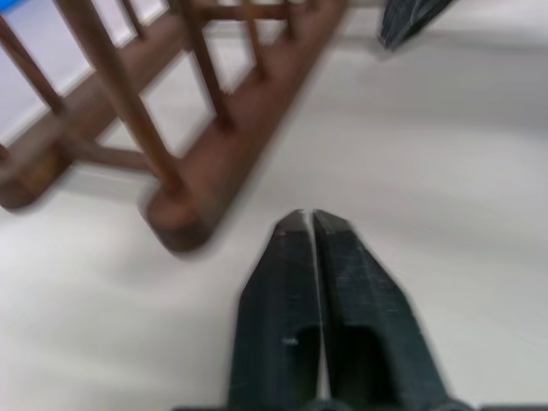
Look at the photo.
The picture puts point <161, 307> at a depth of 124 millimetres.
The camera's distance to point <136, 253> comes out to 142 millimetres.
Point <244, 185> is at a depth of 160 millimetres.
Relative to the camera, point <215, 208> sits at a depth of 146 millimetres.
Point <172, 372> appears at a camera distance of 108 millimetres.
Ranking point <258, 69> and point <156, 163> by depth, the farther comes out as point <258, 69>.
